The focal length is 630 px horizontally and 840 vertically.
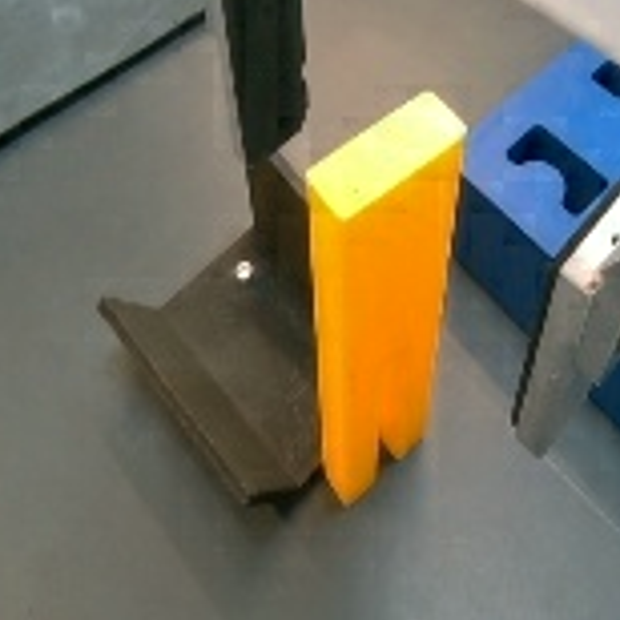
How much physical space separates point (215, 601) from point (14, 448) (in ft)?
0.42

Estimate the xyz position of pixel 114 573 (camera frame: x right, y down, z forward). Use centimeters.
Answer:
(-9.2, 9.4, 29.7)

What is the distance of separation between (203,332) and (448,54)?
25.3 centimetres

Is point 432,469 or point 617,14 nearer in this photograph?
point 617,14

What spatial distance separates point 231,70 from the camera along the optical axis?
15.7cm

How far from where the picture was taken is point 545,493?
0.30 meters

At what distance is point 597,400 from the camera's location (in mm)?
320

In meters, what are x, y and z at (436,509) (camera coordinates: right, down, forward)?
(0.063, 0.074, 0.302)

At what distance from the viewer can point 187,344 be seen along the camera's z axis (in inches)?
13.79

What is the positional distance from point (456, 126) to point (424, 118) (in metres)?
0.01

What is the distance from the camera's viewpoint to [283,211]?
348mm

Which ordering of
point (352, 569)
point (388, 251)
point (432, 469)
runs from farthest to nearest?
1. point (432, 469)
2. point (352, 569)
3. point (388, 251)

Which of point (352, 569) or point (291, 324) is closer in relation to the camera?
point (352, 569)

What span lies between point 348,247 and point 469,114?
27.6 cm

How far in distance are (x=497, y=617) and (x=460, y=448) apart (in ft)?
0.22

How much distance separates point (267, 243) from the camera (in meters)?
0.38

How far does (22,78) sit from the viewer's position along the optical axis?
1.478 ft

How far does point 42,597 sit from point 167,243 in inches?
6.69

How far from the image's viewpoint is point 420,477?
311 millimetres

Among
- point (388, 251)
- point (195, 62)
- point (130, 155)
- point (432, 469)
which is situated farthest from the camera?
point (195, 62)

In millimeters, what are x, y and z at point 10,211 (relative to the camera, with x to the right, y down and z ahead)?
(-189, -46, 418)

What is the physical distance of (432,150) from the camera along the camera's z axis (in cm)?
20.3

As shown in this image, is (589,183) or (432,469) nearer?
(432,469)
